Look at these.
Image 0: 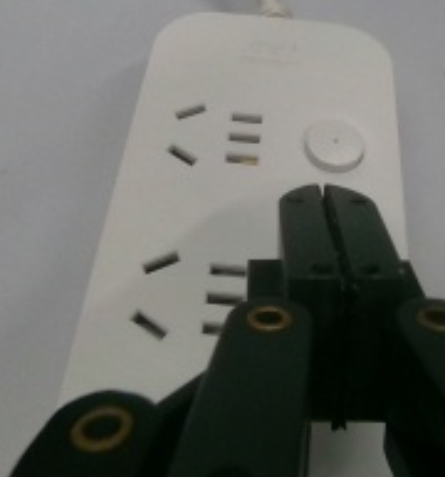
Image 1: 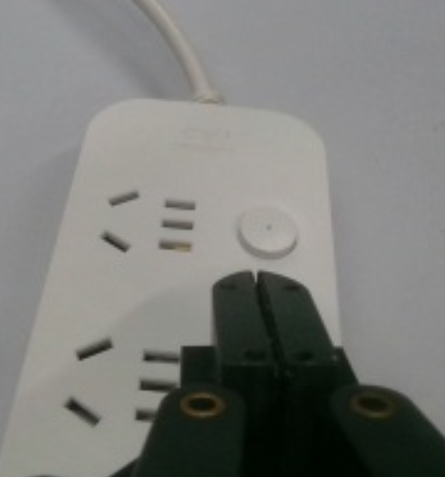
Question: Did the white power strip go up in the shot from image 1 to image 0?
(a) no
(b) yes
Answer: b

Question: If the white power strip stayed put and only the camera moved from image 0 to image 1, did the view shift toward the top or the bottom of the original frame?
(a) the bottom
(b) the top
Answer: b

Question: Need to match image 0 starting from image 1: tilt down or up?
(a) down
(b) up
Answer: a

